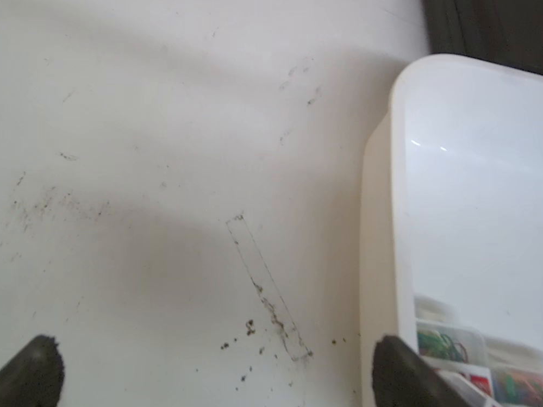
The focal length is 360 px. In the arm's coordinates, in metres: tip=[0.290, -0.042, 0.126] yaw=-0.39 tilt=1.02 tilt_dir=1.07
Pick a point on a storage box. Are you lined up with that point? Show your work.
Storage box: at (517, 175)
Where the gripper would land, going straight down: (180, 370)
Error right in the picture: about 0.244 m
Error up in the picture: about 0.117 m
Picture right, in the arm's axes = (cos(yaw), sin(yaw)) = (cos(-0.39), sin(-0.39)) = (0.925, -0.380)
Picture up, in the arm's axes = (-sin(yaw), cos(yaw)) = (0.380, 0.925)
Move = error right * picture right + error up * picture up = 0.244 * (0.925, -0.380) + 0.117 * (0.380, 0.925) = (0.270, 0.016) m
Target = tip + move = (0.290, -0.042) + (0.270, 0.016) = (0.560, -0.026) m
Distance to move = sqrt(0.270^2 + 0.016^2) = 0.270 m
Lined up (within 0.02 m)? 0.270 >= 0.02, so no
